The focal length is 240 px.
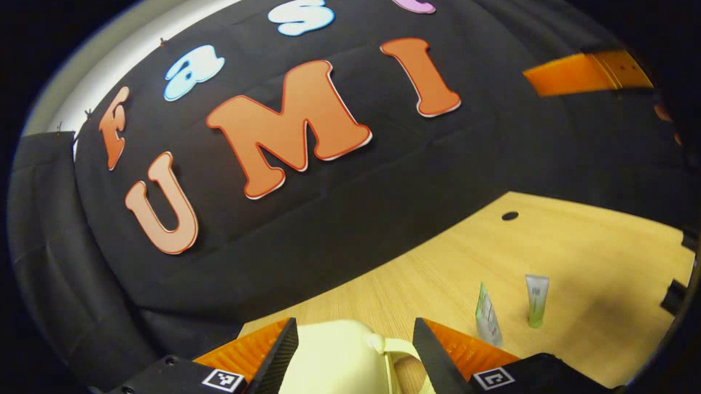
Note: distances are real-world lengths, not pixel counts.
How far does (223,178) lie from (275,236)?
9.28 inches

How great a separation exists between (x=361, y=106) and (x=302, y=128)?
165 millimetres

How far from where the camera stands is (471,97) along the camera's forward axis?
0.580 m

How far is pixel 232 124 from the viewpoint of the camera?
53.3 cm

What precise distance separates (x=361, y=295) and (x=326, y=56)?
2.507ft

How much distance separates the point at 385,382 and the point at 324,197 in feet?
1.663

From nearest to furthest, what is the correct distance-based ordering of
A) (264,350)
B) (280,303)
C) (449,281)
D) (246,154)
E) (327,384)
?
(264,350) < (327,384) < (449,281) < (246,154) < (280,303)

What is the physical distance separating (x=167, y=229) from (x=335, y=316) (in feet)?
1.955

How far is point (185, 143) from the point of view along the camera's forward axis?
52.4 cm

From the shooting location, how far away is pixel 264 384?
0.061 m

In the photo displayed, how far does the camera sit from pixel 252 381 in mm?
57

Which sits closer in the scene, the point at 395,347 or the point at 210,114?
the point at 395,347

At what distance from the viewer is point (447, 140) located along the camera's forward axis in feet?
2.045

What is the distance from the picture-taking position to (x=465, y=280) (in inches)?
17.12

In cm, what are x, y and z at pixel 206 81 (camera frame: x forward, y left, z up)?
(50.4, 42.2, 40.5)

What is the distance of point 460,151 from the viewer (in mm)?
631

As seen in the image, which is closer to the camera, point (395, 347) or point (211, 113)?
point (395, 347)

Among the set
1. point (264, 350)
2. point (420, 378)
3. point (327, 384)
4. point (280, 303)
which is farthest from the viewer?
point (280, 303)

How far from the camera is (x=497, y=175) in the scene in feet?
2.155

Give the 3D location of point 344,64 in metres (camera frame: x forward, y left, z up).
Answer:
(0.541, 0.019, 0.418)

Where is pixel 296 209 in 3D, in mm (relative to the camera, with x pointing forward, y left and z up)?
(608, 146, -36)

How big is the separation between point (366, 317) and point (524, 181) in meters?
0.738

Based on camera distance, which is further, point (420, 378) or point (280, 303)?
point (280, 303)
